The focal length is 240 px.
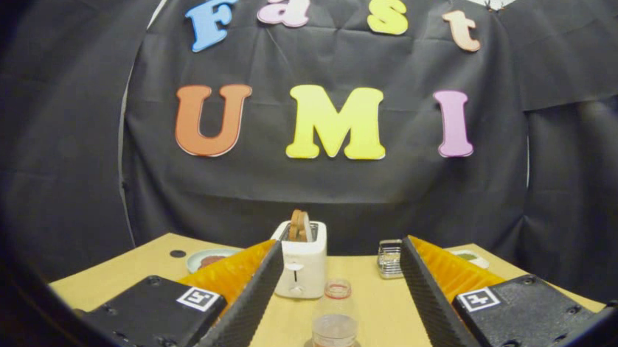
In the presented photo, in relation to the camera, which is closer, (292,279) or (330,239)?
(292,279)

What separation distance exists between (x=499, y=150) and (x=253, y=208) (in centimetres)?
101.8

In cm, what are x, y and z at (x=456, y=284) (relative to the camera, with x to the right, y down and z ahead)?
(5.9, 5.7, 7.8)

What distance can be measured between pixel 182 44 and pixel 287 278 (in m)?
1.120

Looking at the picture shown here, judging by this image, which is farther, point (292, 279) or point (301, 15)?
point (301, 15)

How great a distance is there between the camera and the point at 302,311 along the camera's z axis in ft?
1.460

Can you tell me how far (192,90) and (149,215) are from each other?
625mm

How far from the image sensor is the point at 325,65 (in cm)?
82.1

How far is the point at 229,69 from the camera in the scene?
840 mm

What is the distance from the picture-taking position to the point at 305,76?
32.52 inches

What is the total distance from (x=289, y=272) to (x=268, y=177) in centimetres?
42.9

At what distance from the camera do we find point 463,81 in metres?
0.775

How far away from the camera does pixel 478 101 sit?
2.510 feet

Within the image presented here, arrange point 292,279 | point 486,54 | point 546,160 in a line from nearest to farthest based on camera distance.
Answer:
point 292,279, point 546,160, point 486,54

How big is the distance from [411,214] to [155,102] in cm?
115.3

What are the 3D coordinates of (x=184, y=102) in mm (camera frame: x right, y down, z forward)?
(-514, -310, 847)

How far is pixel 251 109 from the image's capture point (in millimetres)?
836

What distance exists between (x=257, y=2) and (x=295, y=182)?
3.073ft

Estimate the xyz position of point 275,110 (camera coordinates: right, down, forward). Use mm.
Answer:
(-124, -253, 832)

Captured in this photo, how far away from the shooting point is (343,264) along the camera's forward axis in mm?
661

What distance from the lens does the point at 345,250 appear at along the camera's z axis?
0.827 meters

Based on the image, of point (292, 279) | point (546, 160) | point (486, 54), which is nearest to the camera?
point (292, 279)

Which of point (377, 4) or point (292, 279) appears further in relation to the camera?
point (377, 4)
